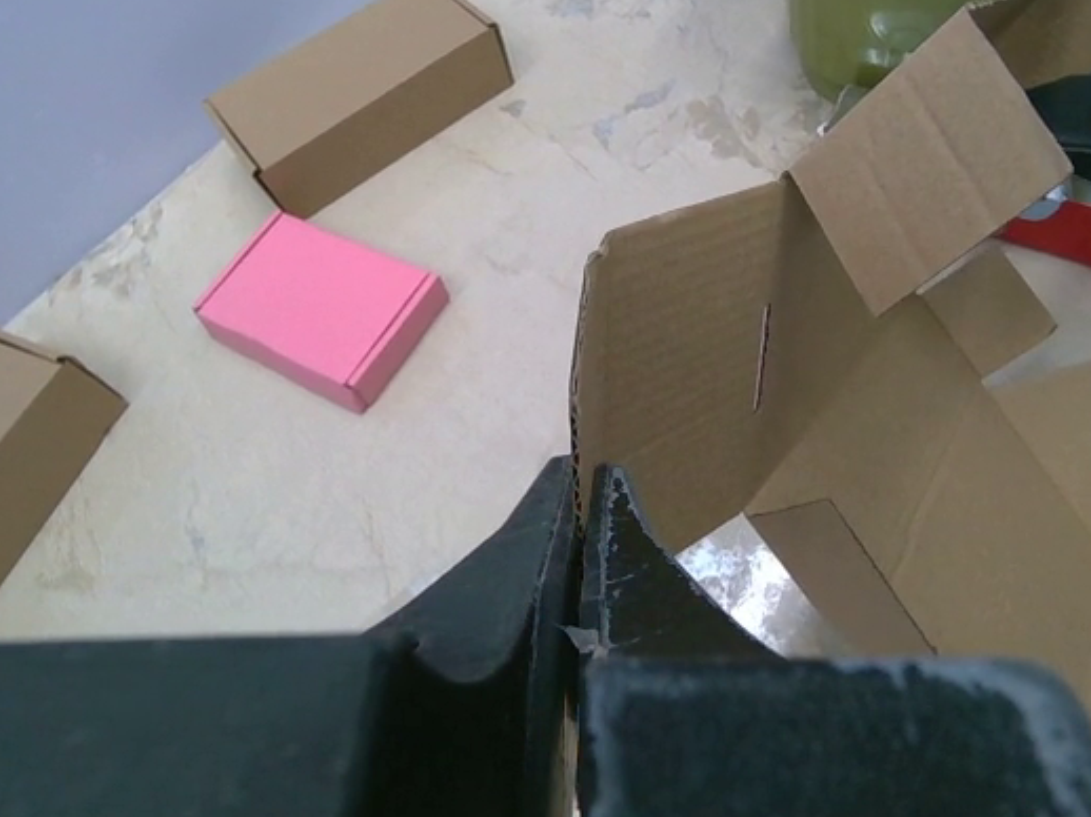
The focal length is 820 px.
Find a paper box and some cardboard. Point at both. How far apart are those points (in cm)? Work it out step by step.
Paper box: at (319, 306), depth ≈ 46.6 cm
Cardboard: at (28, 411), depth ≈ 42.5 cm
Offset in the image plane ≈ 14.9 cm
Depth offset = 46.6 − 42.5 = 4.1 cm
Distance = √(offset in the image plane² + depth offset²) = √(14.9² + 4.1²) = 15.5 cm
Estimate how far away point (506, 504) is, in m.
0.41
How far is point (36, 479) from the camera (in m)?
0.43
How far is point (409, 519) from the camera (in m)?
0.42
